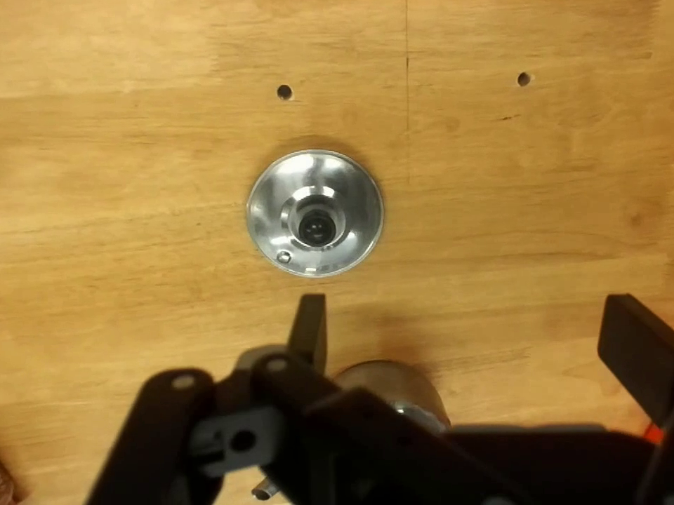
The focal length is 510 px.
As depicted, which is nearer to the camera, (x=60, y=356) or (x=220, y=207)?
(x=220, y=207)

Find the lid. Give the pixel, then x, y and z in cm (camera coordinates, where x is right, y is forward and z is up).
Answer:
[349, 203], at (0.9, 35.0, 3.4)

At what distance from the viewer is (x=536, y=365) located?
0.442 m

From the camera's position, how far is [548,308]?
41.7cm

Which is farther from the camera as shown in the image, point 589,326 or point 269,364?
point 589,326

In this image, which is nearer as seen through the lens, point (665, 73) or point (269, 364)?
point (269, 364)

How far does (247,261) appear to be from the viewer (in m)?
0.380

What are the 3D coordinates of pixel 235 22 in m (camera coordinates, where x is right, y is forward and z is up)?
(-0.060, 0.312, 0.137)

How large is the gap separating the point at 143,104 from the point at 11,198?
0.109 m

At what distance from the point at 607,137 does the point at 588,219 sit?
0.064 metres

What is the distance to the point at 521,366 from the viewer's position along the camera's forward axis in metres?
0.441

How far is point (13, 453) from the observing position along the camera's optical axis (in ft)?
1.448

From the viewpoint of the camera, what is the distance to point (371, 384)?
39.7 centimetres

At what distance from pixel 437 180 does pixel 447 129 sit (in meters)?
0.037

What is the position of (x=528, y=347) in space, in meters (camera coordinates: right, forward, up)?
(0.165, 0.433, -0.082)

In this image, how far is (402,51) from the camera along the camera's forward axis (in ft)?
1.063

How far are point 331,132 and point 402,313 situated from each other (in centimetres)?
15.5

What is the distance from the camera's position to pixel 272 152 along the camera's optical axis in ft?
1.138
